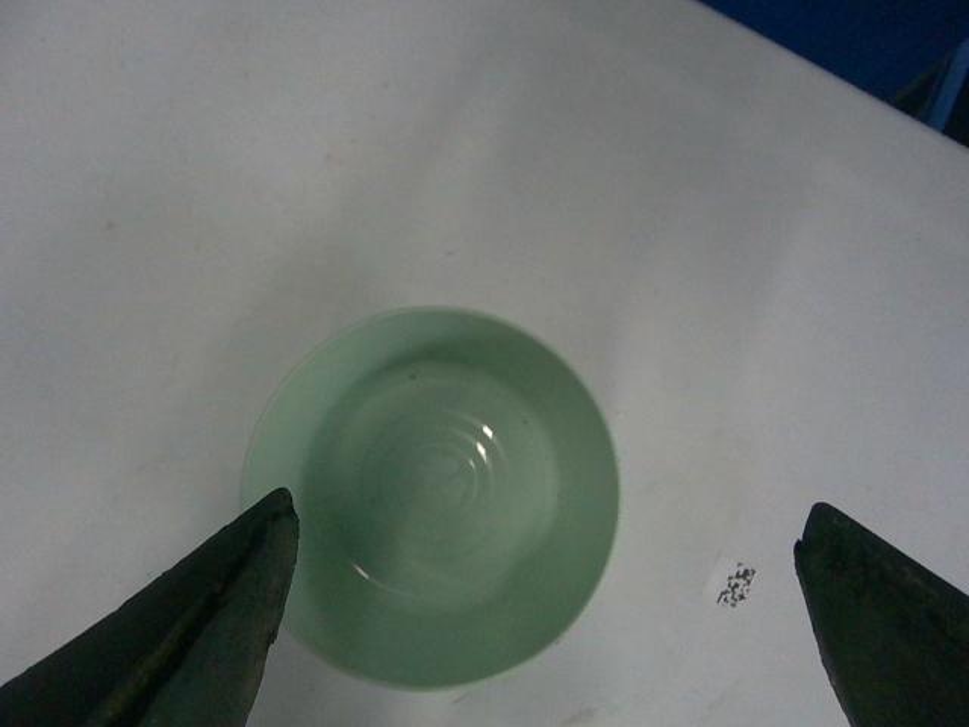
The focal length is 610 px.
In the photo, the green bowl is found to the left of the gripper.
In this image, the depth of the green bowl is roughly 234 mm.
